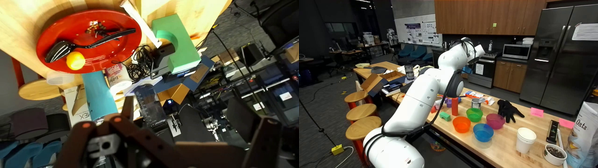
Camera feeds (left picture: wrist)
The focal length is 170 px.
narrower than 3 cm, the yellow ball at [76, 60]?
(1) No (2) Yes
1
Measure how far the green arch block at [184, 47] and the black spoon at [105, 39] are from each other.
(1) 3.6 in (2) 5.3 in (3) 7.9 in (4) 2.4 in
3
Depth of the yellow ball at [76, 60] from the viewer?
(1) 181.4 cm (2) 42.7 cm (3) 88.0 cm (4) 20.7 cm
2
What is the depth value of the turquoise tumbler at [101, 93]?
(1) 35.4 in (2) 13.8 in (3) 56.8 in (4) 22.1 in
4
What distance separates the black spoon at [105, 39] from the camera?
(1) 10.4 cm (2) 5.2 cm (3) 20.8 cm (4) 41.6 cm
4
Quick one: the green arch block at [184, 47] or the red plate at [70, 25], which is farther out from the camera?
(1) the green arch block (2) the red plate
1
